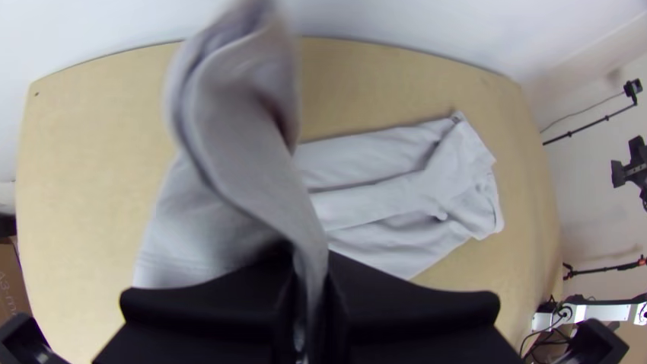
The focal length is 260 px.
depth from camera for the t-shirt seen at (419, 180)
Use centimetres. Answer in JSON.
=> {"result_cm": 35.8}
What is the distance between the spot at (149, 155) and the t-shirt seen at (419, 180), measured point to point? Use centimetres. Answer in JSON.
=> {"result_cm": 34.4}
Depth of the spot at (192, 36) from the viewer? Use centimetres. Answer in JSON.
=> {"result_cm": 28.5}
